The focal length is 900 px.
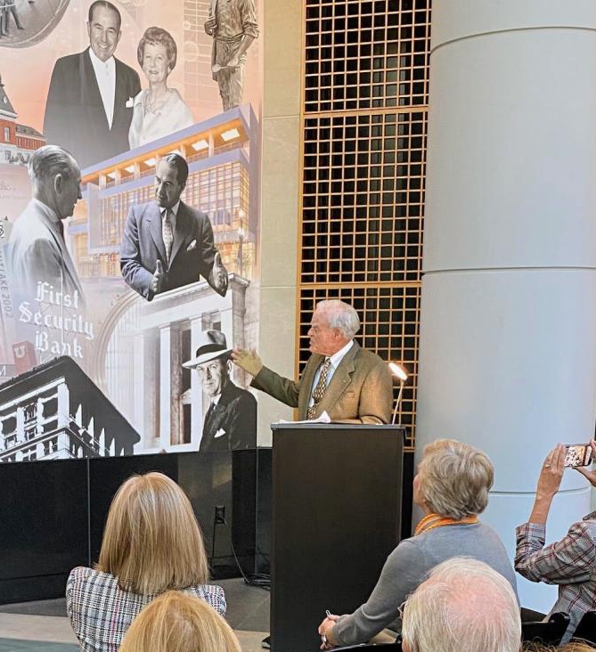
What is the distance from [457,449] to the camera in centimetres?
276

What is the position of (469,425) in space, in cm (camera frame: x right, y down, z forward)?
(77, 45, 407)

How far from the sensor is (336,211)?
5639 mm

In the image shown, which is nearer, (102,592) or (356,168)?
(102,592)

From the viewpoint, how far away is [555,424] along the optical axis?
157 inches

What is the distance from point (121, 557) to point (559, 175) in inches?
102

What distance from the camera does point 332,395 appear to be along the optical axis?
4351 mm

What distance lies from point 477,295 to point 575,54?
107 centimetres

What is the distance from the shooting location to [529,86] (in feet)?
12.8

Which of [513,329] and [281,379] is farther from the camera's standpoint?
[281,379]

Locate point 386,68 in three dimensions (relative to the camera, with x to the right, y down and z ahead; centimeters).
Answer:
(52, -153, 553)

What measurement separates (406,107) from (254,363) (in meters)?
1.97

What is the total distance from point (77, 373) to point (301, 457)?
72.2 inches

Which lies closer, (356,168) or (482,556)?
(482,556)

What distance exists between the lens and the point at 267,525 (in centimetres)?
572

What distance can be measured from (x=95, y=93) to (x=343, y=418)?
7.88 feet

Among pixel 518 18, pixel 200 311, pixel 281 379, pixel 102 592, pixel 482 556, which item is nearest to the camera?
pixel 102 592

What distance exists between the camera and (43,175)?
5.07 meters

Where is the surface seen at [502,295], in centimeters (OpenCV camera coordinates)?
(89, -13, 398)

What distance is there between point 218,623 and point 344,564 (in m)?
2.50

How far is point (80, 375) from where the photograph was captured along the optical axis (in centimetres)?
520

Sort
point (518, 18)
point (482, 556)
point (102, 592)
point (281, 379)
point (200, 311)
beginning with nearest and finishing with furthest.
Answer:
point (102, 592) → point (482, 556) → point (518, 18) → point (281, 379) → point (200, 311)

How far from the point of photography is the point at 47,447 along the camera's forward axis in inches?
201
